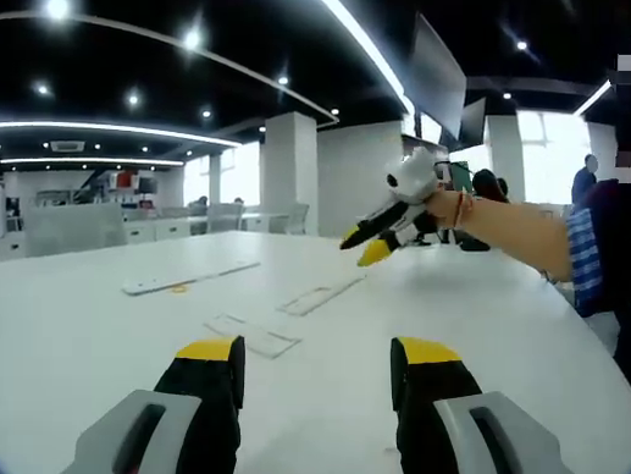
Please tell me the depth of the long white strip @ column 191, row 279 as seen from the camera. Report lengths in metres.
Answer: 0.425
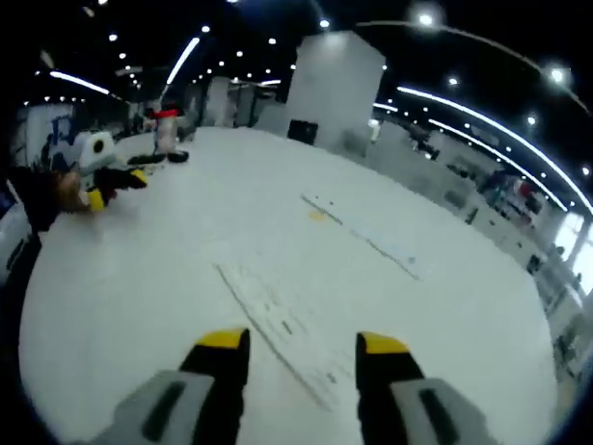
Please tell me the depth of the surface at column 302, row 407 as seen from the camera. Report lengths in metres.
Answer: 0.098
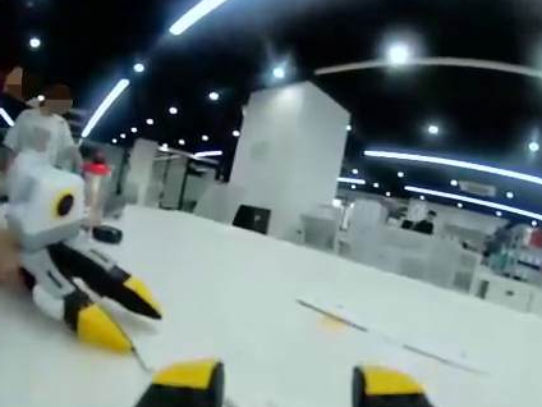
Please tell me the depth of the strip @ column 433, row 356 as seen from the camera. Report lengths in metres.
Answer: 0.245
